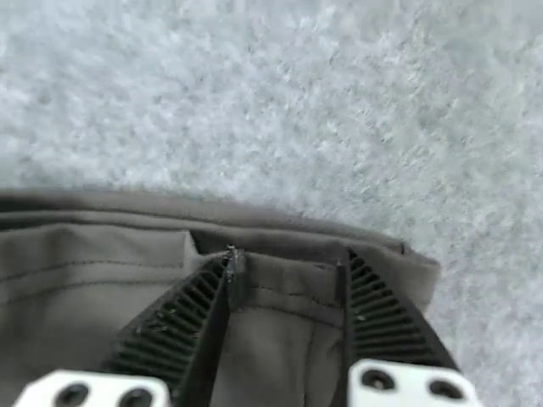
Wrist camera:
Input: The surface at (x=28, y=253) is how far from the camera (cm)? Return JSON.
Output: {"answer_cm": 11.8}
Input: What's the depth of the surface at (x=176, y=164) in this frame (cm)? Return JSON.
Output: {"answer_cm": 12.2}
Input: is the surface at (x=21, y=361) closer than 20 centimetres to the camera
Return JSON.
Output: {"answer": true}
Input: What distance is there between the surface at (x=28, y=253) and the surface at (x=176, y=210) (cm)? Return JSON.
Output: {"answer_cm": 4.6}
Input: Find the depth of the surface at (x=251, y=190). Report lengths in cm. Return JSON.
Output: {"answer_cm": 12.7}
